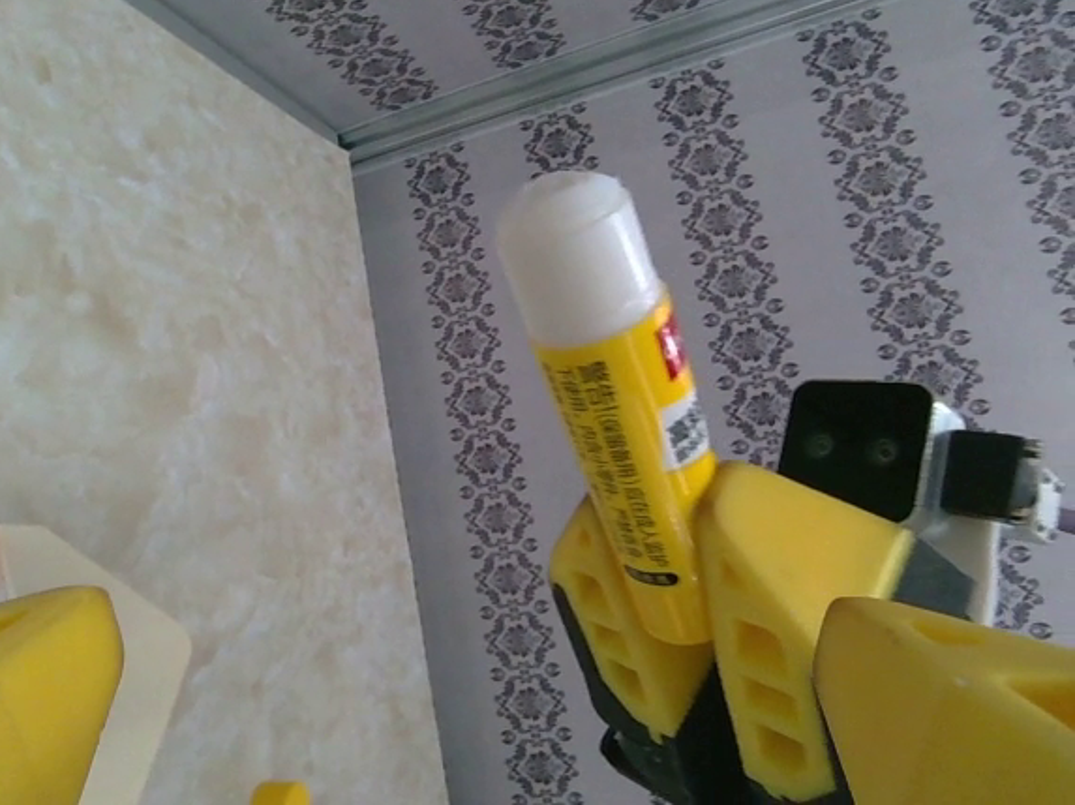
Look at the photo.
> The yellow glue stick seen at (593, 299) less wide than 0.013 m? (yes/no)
No
